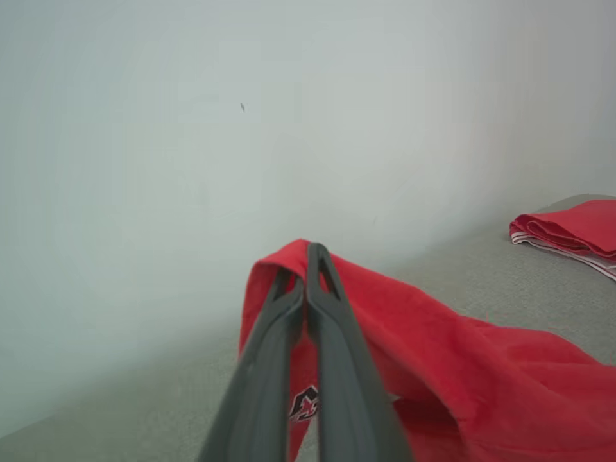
<question>What is the Euclidean distance between the surface at <571, 219> and the surface at <251, 217>?
[A] 8.8 in
[B] 17.4 in</question>
<answer>B</answer>
<question>Tell me if the surface at <252, 172> is beyond 40 in from the camera.
[A] No
[B] Yes</question>
<answer>A</answer>
<question>At what distance from the camera does the surface at <158, 430> appear?
[A] 9.8 in
[B] 6.9 in</question>
<answer>A</answer>
<question>hey which is further back, the surface at <571, 219> or the surface at <51, 67>
[A] the surface at <51, 67>
[B] the surface at <571, 219></question>
<answer>B</answer>
